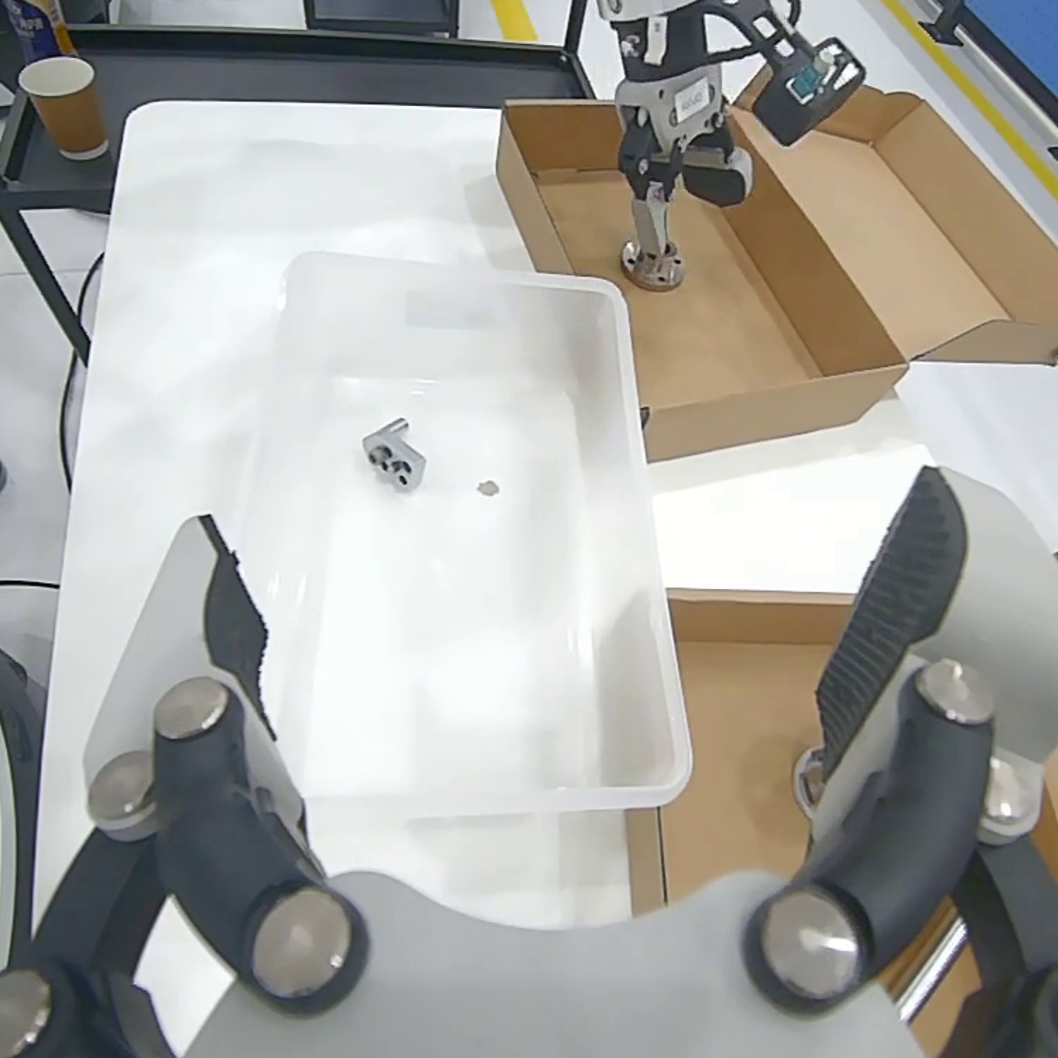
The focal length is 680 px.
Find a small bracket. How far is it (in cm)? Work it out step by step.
Pixel: (394, 452)
Edges: (381, 429), (410, 490)
Apparent span = sqrt((410 - 381)^2 + (490 - 429)^2) = 68 px
Actual span: about 4.4 cm
Depth = focal length * actual span / apparent span = 680 * 4.4 / 68 = 44.0 cm
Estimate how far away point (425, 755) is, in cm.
34.3
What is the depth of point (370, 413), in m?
0.439
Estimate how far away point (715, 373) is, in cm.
51.7
